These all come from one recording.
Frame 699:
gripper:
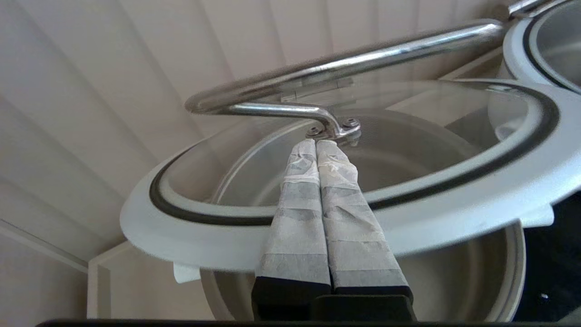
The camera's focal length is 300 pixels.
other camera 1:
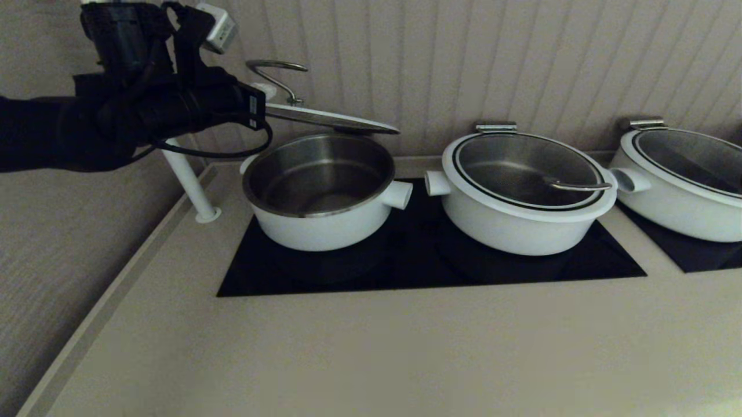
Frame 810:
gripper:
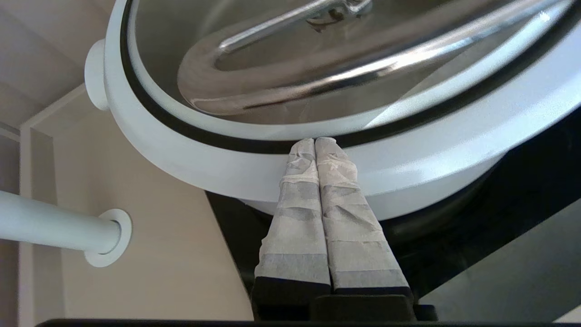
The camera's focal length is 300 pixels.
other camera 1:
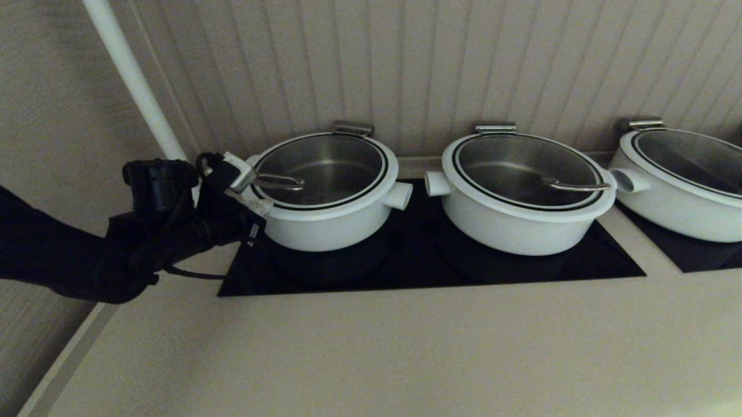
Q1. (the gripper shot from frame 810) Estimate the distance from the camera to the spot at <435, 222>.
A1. 211 millimeters

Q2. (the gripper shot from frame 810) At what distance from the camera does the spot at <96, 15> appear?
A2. 337 millimeters

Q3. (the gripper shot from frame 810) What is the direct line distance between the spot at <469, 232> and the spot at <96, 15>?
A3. 433 millimeters

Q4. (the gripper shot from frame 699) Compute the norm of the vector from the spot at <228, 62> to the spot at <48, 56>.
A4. 183 millimeters

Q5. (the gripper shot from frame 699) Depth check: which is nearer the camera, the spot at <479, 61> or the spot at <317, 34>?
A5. The spot at <317, 34>

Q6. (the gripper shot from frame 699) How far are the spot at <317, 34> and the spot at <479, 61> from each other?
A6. 349 millimeters

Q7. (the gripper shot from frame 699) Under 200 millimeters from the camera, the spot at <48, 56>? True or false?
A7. False

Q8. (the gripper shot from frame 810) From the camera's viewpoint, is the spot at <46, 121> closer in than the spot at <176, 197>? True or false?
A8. False

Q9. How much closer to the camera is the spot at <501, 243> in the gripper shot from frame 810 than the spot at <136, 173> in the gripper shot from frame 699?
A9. 225 millimeters

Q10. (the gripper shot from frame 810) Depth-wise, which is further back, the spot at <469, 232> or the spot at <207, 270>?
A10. The spot at <207, 270>

